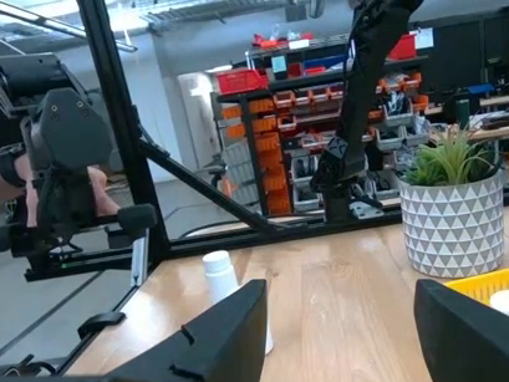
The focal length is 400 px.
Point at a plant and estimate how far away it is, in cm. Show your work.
Pixel: (452, 163)
Endpoints: (447, 131), (451, 184)
Span in the image = sqrt((451 - 447)**2 + (184 - 131)**2) = 53 px
Physical span ~ 7.0 cm
Depth = focal length * physical span / span in the image = 400 * 7.0 / 53 = 52.8 cm
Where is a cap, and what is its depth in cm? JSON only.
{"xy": [217, 261], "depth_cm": 54.4}
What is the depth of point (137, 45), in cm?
481.8
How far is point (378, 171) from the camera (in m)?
2.196
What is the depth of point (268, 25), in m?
4.665
